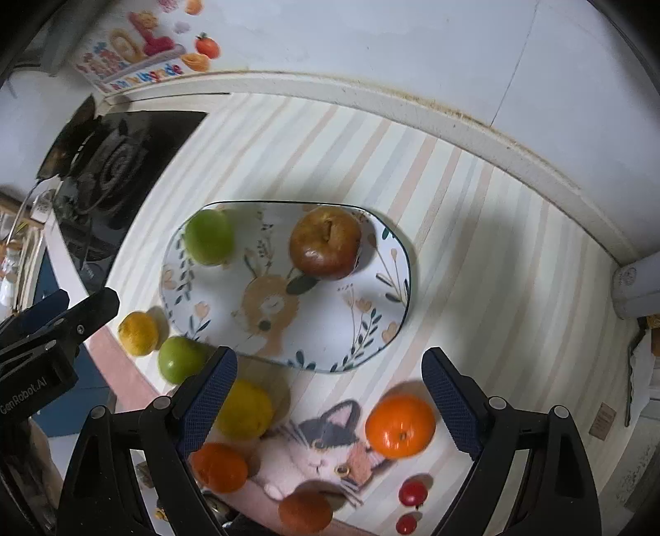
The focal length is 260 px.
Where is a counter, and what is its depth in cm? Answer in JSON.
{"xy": [495, 231], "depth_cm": 24.0}
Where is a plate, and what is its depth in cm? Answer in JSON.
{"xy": [384, 297], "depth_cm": 23.3}
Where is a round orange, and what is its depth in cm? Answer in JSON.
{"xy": [400, 425], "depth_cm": 17.9}
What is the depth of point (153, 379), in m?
0.269
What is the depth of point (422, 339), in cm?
23.3
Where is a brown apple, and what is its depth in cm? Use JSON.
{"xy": [326, 243], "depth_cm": 20.0}
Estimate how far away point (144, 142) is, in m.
0.351
